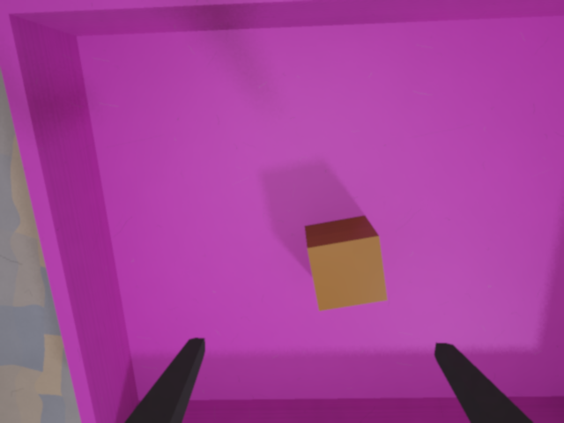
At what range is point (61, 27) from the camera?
5.71 inches

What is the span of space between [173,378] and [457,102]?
15.8 cm

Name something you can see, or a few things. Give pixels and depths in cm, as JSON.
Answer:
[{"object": "tray", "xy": [270, 146], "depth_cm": 17.3}, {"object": "cube", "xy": [345, 263], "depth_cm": 15.5}]

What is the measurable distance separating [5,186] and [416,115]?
0.203 m

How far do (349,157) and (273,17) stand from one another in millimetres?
68

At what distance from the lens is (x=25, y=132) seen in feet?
0.438

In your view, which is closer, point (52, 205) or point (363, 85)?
point (52, 205)

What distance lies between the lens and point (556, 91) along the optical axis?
163 mm

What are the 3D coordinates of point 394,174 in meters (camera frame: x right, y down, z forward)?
(0.054, -0.018, 0.175)

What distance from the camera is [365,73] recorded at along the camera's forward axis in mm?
163

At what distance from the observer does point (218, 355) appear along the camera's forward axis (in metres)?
0.205

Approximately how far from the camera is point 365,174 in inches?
6.91

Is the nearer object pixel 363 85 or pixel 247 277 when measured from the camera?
pixel 363 85

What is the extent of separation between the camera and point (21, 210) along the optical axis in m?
0.188

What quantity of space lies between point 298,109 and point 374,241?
68mm

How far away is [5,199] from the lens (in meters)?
0.186

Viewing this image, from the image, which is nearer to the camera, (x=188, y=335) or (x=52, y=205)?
(x=52, y=205)

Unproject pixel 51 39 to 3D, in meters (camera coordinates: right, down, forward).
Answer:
(-0.091, -0.068, 0.145)
